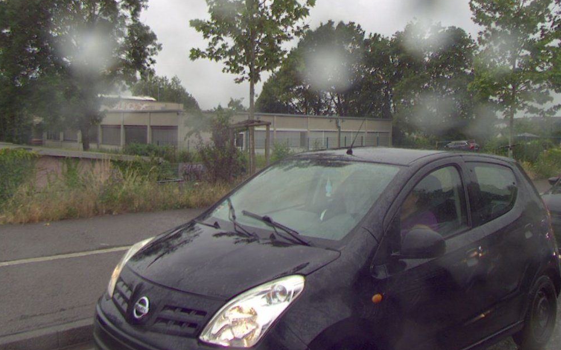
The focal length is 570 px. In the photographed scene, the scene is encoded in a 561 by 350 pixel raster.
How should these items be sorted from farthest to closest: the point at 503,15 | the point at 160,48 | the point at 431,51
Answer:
the point at 431,51
the point at 160,48
the point at 503,15

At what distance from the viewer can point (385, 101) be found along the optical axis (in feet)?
234

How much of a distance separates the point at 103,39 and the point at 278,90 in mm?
45486

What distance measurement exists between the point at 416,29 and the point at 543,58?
4796 centimetres

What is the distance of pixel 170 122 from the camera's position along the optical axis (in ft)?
155

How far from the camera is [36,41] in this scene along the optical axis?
3075 centimetres

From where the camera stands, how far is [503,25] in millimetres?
20179

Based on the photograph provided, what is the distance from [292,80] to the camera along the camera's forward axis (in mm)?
75723

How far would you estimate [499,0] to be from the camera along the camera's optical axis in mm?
19666

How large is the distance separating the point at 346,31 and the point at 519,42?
5478 cm

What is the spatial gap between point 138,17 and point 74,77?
7349 mm

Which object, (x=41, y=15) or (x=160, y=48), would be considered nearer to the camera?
(x=41, y=15)

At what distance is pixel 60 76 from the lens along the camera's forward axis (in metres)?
36.8

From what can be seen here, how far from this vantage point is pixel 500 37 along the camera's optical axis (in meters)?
21.3

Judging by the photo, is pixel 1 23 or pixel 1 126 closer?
pixel 1 23

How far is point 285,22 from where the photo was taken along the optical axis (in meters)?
12.8

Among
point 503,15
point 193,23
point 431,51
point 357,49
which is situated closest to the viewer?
point 193,23

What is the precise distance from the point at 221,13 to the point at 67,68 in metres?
22.8

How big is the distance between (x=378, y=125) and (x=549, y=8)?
45.2 metres

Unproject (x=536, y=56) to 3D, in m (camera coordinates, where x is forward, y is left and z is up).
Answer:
(19.45, -8.51, 3.85)

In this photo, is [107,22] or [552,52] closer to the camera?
[552,52]

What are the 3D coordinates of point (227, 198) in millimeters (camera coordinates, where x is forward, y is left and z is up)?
(3858, 362, -150)

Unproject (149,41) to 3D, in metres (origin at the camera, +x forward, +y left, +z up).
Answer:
(36.92, 8.79, 8.62)
